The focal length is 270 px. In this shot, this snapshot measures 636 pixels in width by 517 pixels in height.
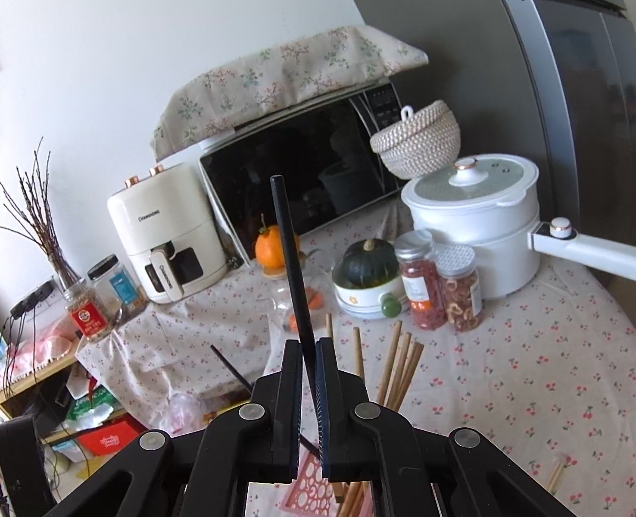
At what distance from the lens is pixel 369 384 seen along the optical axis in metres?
0.42

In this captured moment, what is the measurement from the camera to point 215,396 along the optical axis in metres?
0.71

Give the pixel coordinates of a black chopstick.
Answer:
[291, 268]

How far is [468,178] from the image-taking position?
1.472 feet

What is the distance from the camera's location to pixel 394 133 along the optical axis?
1.636 feet

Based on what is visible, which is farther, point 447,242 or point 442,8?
point 442,8

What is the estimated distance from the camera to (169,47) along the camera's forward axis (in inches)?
28.55

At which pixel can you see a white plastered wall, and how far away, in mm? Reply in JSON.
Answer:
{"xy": [143, 57], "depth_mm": 711}

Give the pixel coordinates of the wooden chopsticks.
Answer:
(400, 369)

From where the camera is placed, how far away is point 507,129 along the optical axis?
1.913ft

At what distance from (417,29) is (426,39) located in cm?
3.9

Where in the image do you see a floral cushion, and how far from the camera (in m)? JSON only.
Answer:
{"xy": [281, 74], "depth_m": 0.540}

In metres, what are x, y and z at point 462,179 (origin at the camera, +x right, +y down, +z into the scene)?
(0.230, -0.125, 0.456)

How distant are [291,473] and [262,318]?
0.70 metres

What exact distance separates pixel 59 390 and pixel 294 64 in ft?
3.79

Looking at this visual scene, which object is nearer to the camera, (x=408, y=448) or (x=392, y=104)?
(x=408, y=448)

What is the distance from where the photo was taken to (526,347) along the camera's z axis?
35.7 cm

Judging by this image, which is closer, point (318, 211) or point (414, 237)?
point (414, 237)

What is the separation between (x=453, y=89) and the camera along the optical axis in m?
0.67

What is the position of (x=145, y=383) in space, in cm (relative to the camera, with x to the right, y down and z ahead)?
(-43.9, 32.1, 68.3)

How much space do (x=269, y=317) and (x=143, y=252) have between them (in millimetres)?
325
